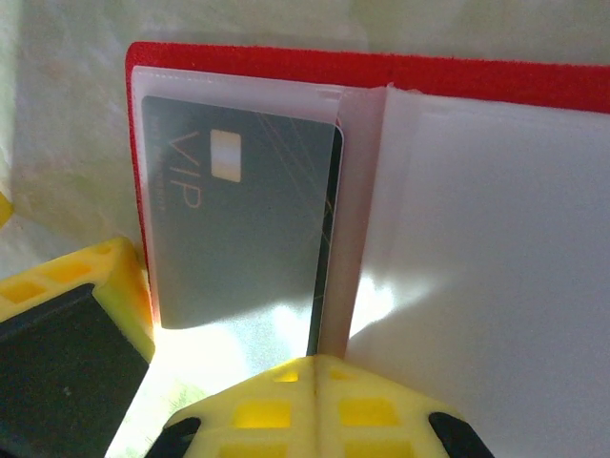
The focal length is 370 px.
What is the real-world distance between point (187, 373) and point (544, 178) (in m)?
0.129

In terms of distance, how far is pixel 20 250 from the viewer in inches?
7.37

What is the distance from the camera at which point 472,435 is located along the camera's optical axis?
57mm

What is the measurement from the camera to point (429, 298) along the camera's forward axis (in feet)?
0.251

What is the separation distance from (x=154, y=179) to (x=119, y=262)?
27 mm

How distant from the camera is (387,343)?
0.085m

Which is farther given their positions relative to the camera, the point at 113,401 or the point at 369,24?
the point at 113,401

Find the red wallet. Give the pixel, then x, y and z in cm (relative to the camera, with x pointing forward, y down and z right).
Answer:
(381, 69), at (7.0, -3.0, 1.4)

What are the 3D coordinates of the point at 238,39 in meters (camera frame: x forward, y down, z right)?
(0.086, -0.044, -0.016)

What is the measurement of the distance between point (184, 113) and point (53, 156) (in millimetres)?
84

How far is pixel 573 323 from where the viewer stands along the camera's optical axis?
6.5cm

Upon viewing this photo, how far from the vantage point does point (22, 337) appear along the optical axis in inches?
3.12

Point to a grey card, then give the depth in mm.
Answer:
(234, 219), 97 mm

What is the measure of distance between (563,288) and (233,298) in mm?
80

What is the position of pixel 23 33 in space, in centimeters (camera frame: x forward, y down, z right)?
(13.1, -7.0, -10.1)

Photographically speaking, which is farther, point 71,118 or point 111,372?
point 71,118

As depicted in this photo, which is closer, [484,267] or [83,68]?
[484,267]

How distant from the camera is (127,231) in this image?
132 millimetres

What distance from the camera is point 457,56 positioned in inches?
2.53
